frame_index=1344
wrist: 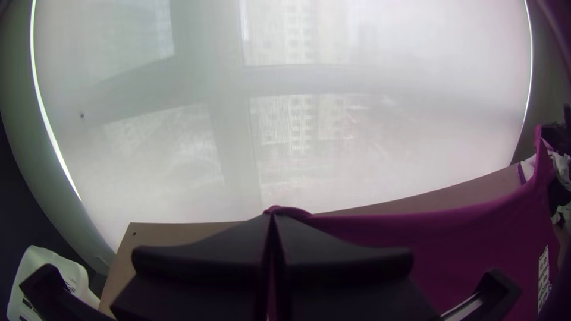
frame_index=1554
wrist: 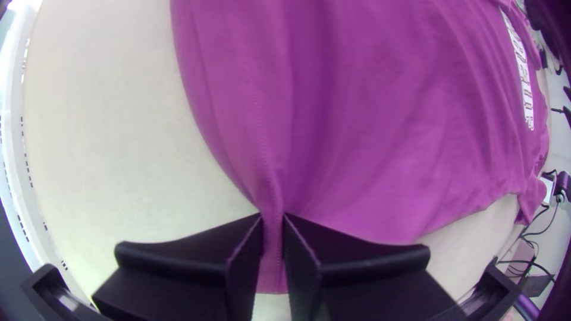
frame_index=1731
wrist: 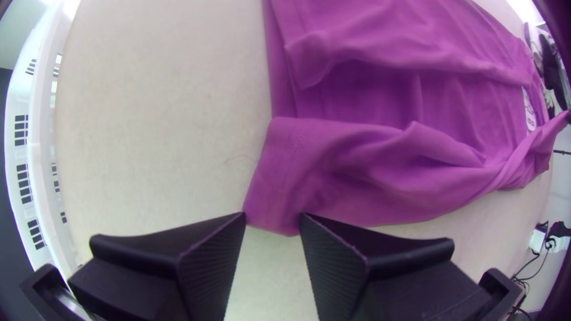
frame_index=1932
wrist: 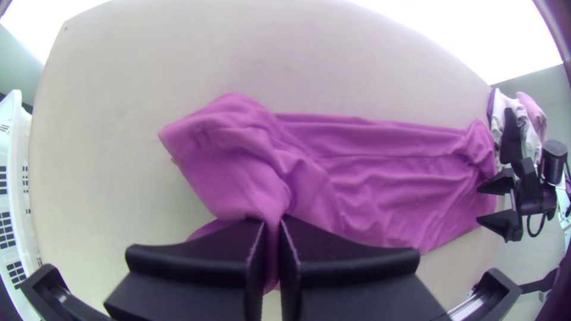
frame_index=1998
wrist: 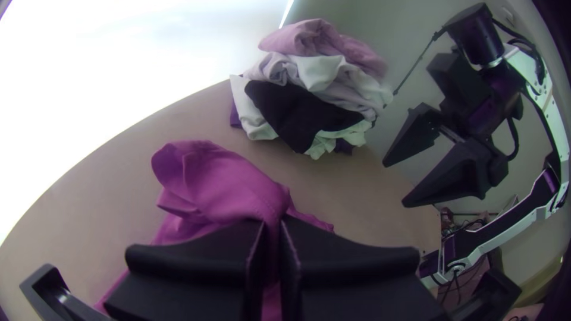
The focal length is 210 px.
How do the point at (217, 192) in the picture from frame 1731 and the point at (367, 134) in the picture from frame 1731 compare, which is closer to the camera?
The point at (367, 134) in the picture from frame 1731
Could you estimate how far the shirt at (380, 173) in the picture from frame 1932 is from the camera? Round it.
Roughly 20 centimeters
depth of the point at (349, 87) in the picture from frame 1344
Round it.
Roughly 38 centimeters
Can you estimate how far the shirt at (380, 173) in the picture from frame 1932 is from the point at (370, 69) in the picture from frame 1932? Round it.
Roughly 13 centimeters
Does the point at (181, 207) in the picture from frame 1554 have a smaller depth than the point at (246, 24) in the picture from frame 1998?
Yes
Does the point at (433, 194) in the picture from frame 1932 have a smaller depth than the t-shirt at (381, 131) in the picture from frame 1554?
No
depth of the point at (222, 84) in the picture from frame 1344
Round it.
Roughly 36 centimeters
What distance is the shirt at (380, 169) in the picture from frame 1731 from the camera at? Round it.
Roughly 10 centimeters
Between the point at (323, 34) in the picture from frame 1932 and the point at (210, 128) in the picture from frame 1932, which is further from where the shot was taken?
The point at (323, 34) in the picture from frame 1932
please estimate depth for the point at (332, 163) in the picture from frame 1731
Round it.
Roughly 11 centimeters
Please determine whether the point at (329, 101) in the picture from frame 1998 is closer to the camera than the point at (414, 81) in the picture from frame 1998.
Yes
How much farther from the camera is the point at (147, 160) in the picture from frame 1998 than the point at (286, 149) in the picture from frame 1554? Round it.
18 centimeters
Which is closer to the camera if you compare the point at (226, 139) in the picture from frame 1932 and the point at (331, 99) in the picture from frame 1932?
The point at (226, 139) in the picture from frame 1932
